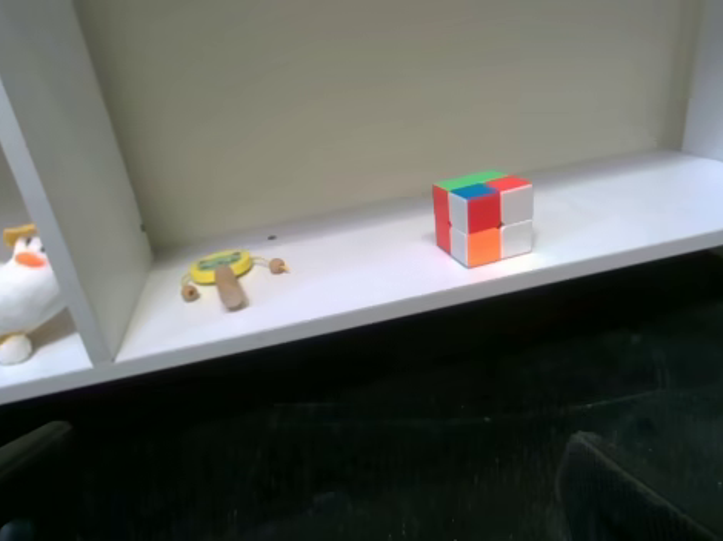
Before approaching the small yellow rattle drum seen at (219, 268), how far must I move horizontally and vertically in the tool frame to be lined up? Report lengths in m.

Left 0.085 m; down 0.105 m.

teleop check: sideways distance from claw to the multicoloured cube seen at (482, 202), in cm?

Right 10.0 cm.

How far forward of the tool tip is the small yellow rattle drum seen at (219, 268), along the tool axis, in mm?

280 mm.

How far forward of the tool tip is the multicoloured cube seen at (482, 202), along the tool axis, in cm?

24.1 cm.

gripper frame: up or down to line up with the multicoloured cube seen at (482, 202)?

Down.

